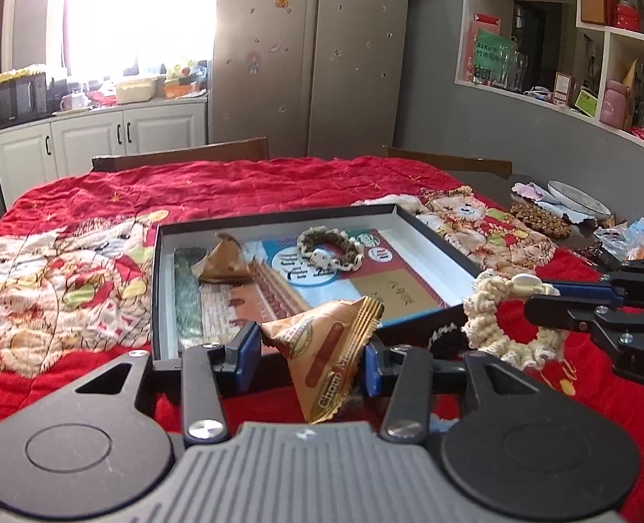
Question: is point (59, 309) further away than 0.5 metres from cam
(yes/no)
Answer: no

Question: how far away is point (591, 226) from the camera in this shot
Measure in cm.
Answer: 63.9 centimetres

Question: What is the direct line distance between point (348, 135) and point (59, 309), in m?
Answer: 1.497 metres

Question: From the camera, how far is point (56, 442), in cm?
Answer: 4.4 centimetres

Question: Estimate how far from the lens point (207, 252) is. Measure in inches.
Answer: 14.7 inches

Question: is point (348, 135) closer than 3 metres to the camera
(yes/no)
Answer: yes

